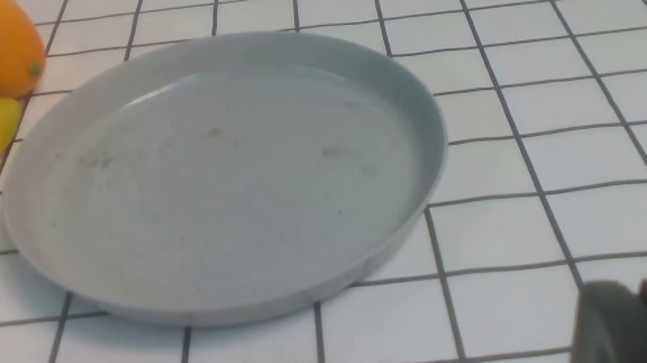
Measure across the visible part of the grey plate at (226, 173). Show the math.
True size ≈ 18.9 cm
Edges: (4, 215), (446, 145)
Apparent size = √((446 - 4)² + (215 - 145)²) = 448 px
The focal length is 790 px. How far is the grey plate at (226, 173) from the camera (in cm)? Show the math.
Depth = focal length · true size / apparent size = 790 · 18.9 / 448 = 33.3 cm
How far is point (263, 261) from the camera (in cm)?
31.7
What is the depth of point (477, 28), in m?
0.437
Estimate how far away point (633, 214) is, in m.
0.324
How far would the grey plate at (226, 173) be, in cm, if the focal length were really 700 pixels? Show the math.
Depth = focal length · true size / apparent size = 700 · 18.9 / 448 = 29.5 cm
